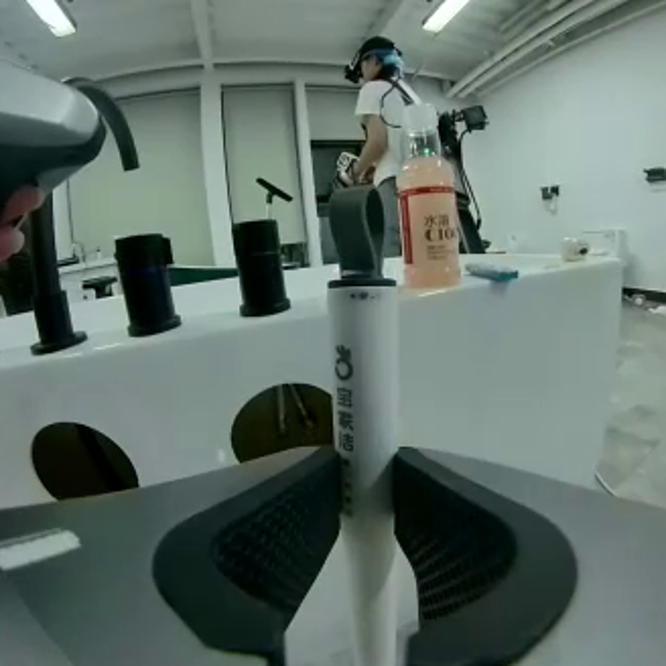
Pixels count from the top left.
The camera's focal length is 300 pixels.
Operator: The orange bottle width in centimeters? Answer in JSON.
Robot: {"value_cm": 5.6}
Operator: Range to the orange bottle in centimeters? Answer in JSON.
Robot: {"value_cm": 28.2}
